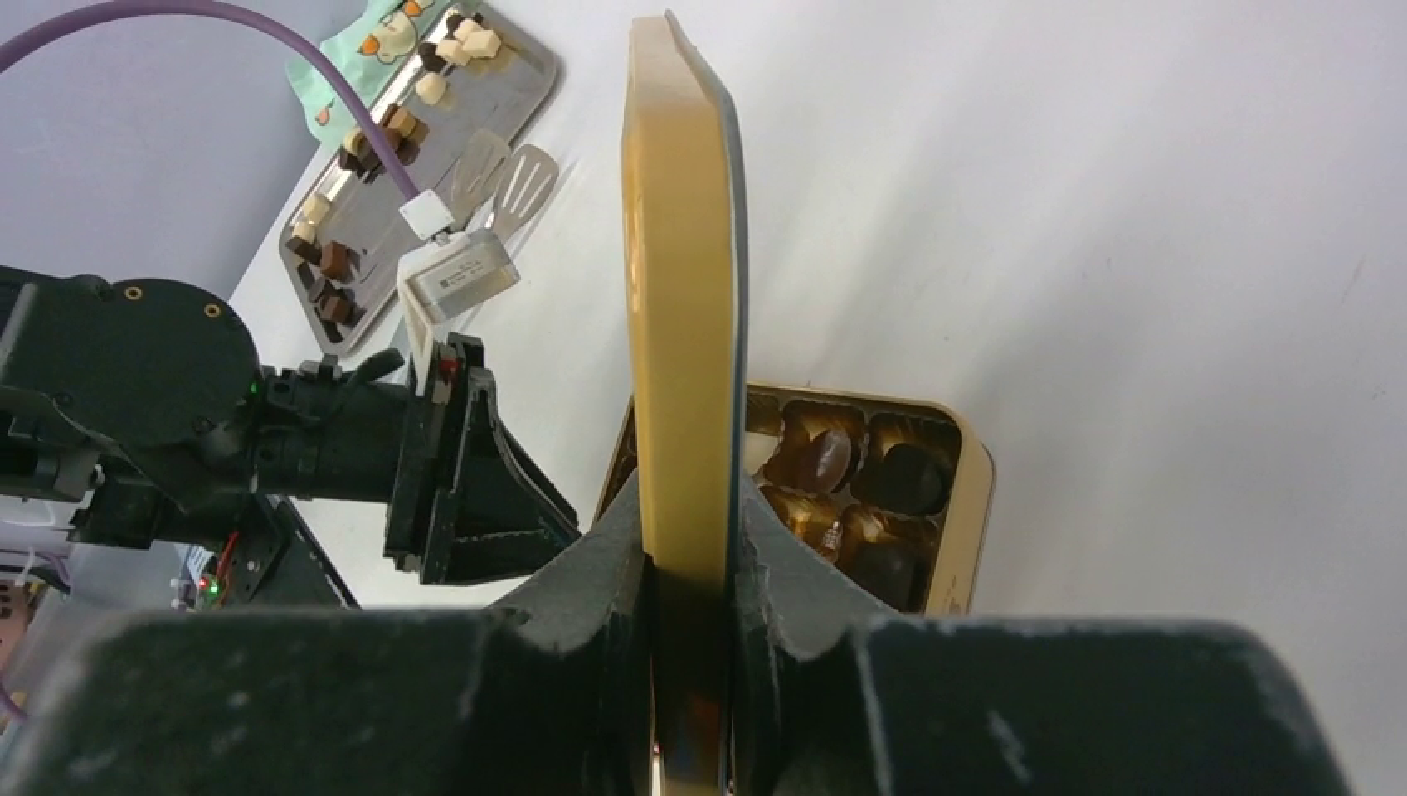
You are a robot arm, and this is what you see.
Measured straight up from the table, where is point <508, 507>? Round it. 11 centimetres
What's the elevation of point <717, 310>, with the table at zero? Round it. 29 centimetres
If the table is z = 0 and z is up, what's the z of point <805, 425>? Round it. 4 centimetres
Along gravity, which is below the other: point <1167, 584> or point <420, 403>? point <1167, 584>
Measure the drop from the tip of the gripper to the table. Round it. 23 centimetres
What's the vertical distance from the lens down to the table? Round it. 35 centimetres
